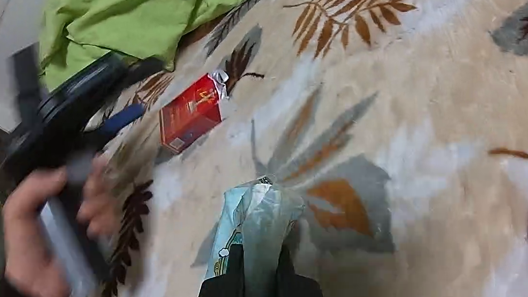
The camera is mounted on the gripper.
How big is the red packet along its longest side (cm)? No need to be exact.

8cm

What depth would a depth sensor at the camera report for the red packet (cm)? No need to be exact.

29cm

